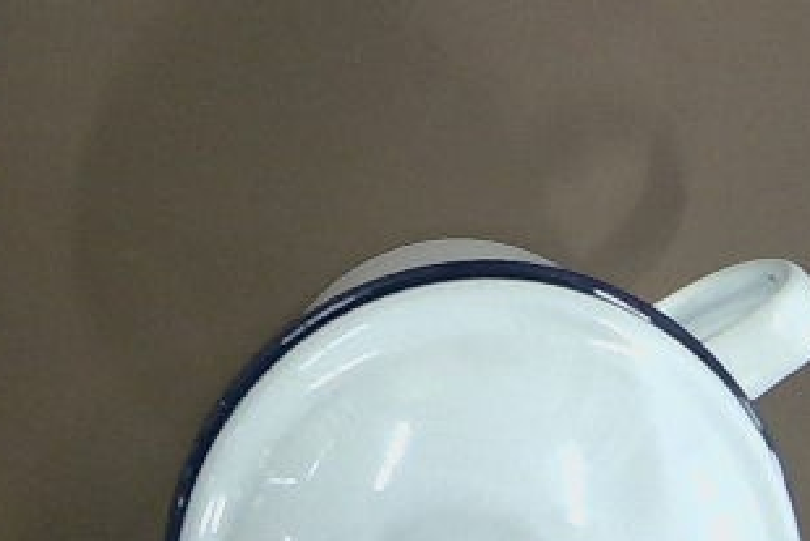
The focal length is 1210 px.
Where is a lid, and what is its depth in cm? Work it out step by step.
Location: (487, 503)
Endpoints: (181, 496), (787, 496)
Apparent size = 787 - 181 = 606 px
Physical size ~ 9.7 cm
Depth = focal length * physical size / apparent size = 1210 * 9.7 / 606 = 19.4 cm
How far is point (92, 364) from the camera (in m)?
0.31
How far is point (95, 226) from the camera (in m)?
0.31
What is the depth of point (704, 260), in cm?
30.8
